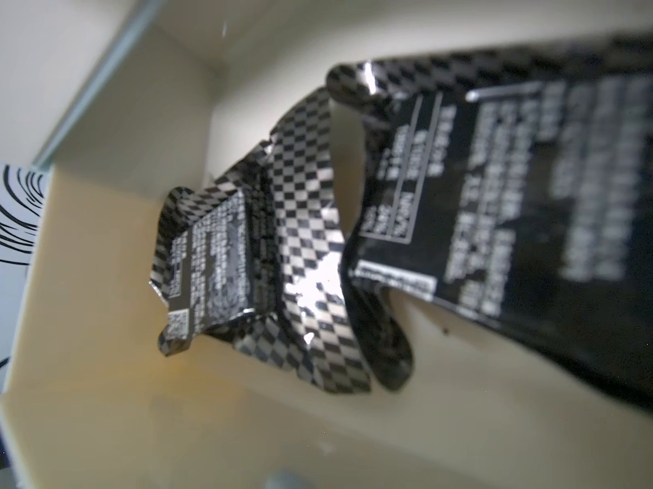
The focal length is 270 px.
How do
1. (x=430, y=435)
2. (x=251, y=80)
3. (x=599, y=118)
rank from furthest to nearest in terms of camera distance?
(x=251, y=80)
(x=430, y=435)
(x=599, y=118)

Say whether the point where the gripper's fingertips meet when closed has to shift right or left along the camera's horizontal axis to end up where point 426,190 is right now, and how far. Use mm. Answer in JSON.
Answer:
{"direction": "right", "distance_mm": 21}

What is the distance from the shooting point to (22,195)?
1.566 feet

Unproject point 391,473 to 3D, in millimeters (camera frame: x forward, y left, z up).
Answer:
(66, -16, -52)

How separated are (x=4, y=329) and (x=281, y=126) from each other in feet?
2.614

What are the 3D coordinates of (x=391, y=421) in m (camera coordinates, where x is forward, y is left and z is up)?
(0.072, -0.017, -0.043)

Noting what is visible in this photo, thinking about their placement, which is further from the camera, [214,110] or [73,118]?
[214,110]

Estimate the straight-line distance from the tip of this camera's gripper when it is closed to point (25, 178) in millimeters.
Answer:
669

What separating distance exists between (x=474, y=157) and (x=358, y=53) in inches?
1.76

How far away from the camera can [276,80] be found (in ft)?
0.309

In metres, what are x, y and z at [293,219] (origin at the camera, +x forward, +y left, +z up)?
(0.074, 0.009, 0.006)

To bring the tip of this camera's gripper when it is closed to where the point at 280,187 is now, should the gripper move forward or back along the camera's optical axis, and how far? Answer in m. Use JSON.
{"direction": "back", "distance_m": 0.018}

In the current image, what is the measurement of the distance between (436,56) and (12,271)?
0.770 m

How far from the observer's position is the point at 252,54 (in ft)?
0.348

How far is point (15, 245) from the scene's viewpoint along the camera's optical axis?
49.7 centimetres

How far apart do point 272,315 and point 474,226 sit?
54mm

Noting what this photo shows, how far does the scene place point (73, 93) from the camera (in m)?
0.067

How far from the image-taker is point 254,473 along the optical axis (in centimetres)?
6.5

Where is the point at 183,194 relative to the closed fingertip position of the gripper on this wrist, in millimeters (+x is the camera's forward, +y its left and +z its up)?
(14, 57, 69)

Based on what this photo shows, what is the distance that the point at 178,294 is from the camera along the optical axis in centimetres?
9.5

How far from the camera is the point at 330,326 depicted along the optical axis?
0.216ft

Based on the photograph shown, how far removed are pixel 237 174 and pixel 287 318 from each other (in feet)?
0.144

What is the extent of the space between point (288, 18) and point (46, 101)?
0.073 m

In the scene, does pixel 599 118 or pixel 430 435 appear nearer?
pixel 599 118

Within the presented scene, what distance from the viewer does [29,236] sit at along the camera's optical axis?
506 millimetres

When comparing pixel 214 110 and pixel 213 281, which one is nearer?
pixel 213 281

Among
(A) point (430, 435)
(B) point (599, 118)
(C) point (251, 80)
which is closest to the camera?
(B) point (599, 118)
